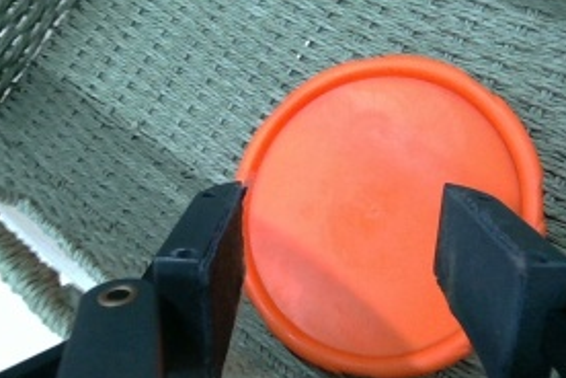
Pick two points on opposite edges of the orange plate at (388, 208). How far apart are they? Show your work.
Actual size ≈ 15.2 cm
Opposite edges: (293, 352), (467, 76)
Size in the image = √((467 - 293)² + (352 - 76)²) = 326 px
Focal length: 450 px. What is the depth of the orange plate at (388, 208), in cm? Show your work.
Depth = focal length · actual size / size in the image = 450 · 15.2 / 326 = 21.0 cm
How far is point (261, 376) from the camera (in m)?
0.207
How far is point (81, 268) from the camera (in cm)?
19.4
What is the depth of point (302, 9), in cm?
27.5
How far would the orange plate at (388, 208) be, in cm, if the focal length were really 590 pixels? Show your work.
Depth = focal length · actual size / size in the image = 590 · 15.2 / 326 = 27.5 cm
